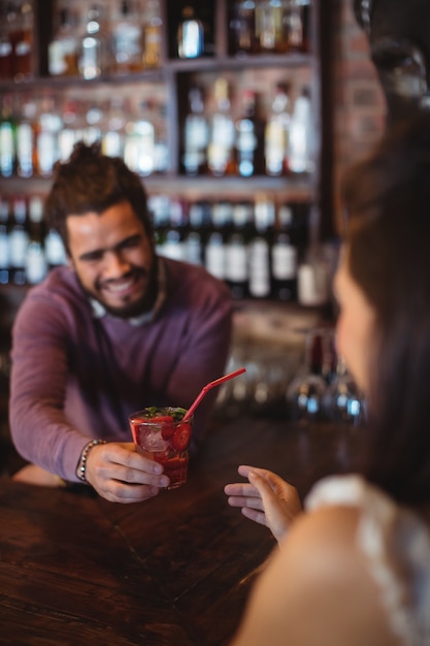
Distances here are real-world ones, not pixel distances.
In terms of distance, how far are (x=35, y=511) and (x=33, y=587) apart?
1.24 ft

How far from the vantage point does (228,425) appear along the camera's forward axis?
2498 mm

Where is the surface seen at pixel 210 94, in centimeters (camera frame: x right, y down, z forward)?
(-2, -102, 364)

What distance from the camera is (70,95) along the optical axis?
4.02m

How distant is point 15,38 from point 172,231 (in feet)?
4.23

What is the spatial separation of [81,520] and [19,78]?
108 inches

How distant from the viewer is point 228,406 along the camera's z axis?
3.40m

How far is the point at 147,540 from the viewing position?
5.20 feet

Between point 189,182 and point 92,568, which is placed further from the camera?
point 189,182

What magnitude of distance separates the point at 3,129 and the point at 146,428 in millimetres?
2885

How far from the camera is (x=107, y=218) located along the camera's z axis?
2141 mm

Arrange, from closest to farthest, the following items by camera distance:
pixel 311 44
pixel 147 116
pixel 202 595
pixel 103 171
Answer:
pixel 202 595 → pixel 103 171 → pixel 311 44 → pixel 147 116

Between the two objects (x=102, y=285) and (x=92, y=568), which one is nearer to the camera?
(x=92, y=568)

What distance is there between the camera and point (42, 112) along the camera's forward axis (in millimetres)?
4062

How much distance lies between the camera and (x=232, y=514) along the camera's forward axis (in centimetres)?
174

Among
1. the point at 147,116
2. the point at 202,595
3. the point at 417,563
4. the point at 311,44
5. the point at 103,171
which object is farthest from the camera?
the point at 147,116

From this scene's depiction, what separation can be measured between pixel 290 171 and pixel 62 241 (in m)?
1.36

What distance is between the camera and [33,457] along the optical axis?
187cm

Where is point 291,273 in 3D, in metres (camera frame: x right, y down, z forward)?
(0.32, -0.20, 3.39)

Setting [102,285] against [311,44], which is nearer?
[102,285]

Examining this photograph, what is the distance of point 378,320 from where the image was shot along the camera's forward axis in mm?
834

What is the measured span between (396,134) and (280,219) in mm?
2697

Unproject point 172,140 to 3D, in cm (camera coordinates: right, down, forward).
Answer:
(-18, -78, 351)
